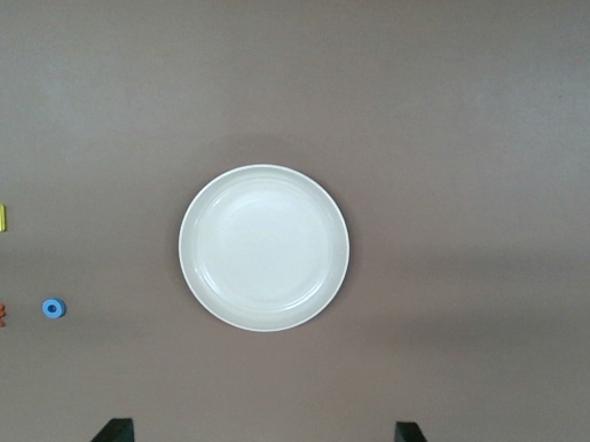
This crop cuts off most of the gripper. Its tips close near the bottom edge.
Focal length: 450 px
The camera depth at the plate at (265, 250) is 54.0 centimeters.
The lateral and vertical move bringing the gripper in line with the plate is 2.5 centimeters left and 4.0 centimeters up.
